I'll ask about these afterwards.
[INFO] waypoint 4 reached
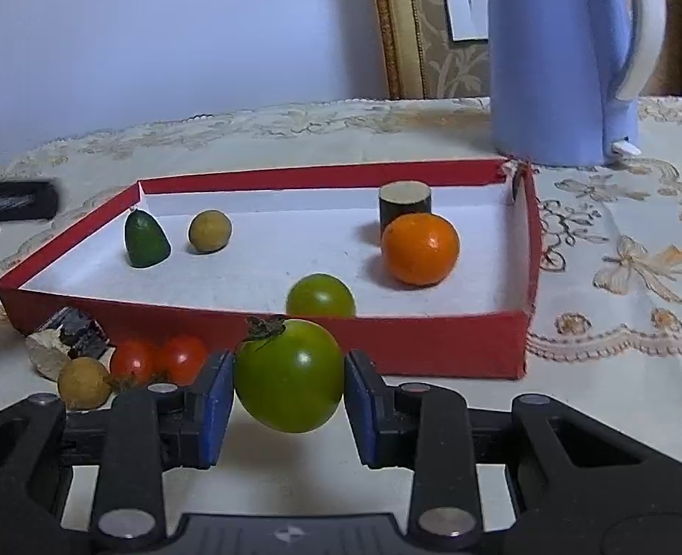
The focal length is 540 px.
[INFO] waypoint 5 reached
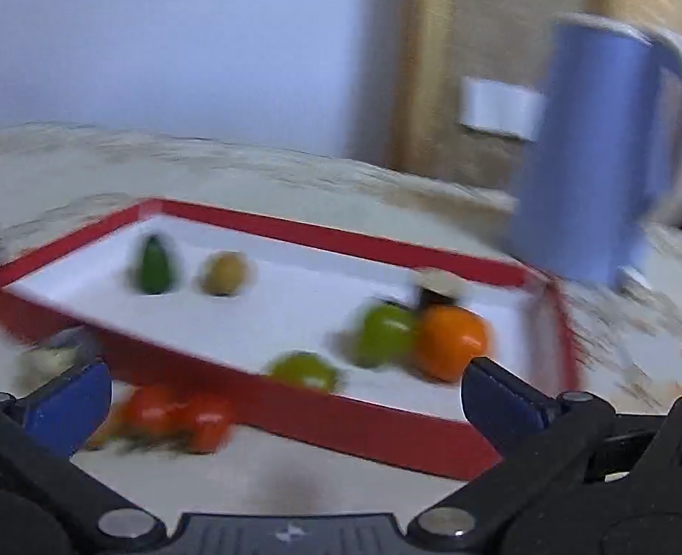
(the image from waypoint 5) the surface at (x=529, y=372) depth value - 0.309 meters
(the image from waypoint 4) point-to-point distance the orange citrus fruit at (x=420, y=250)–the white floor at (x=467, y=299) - 0.037 meters
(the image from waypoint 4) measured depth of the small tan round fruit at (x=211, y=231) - 0.365 meters
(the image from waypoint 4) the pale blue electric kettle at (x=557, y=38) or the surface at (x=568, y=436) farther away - the pale blue electric kettle at (x=557, y=38)
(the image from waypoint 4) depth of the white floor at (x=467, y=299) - 0.288 meters
